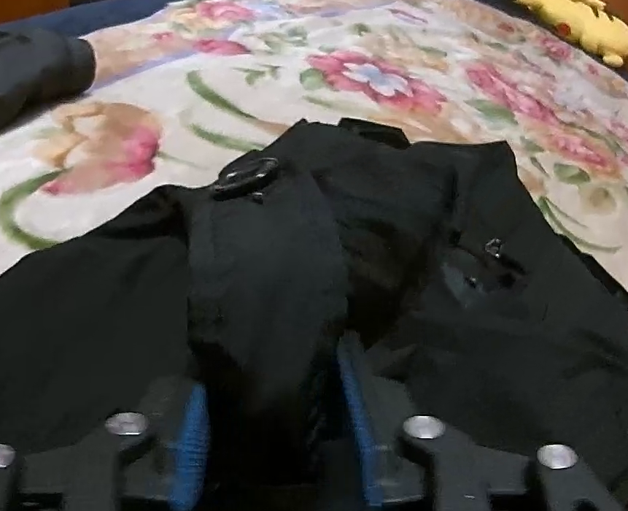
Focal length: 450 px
- 3D dist point (177, 169) to point (489, 125): 19.0 inches.
- camera depth of point (383, 74): 26.0 inches.
- depth separation point (94, 353) to point (177, 169): 6.4 inches.
- range to point (42, 263): 8.6 inches.
- point (243, 79) depth estimate: 21.0 inches.
- lens-to-point (489, 125) distance: 24.9 inches.
- measured depth of point (152, 274): 11.0 inches.
